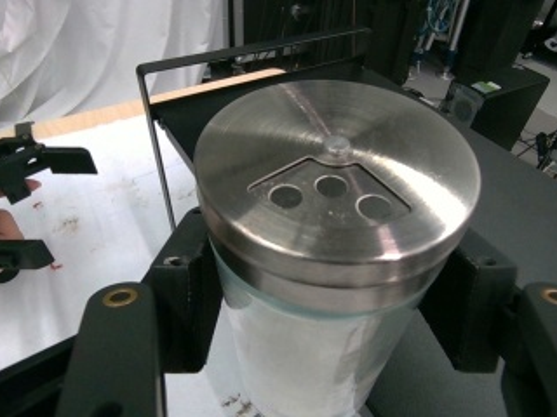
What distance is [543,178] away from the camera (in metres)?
0.249

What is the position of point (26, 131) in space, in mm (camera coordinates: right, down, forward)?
(-362, -112, 542)

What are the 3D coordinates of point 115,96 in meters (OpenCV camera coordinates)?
(-0.723, -0.499, 1.678)

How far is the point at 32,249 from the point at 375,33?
193.1 centimetres

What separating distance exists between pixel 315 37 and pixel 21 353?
0.352 metres

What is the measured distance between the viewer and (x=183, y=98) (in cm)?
30.3

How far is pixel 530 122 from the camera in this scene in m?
1.996

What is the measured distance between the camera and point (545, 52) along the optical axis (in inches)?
98.68

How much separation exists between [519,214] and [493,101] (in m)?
1.418

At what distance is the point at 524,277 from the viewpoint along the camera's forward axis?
0.188 metres

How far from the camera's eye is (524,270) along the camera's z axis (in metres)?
0.192

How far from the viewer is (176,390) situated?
284 millimetres

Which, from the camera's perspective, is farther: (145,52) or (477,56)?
(477,56)

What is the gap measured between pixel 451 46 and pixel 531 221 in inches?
92.76

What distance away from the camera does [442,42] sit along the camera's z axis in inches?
91.50

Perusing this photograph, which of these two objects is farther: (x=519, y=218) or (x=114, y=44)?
(x=114, y=44)

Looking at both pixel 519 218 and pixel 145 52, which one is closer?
pixel 519 218
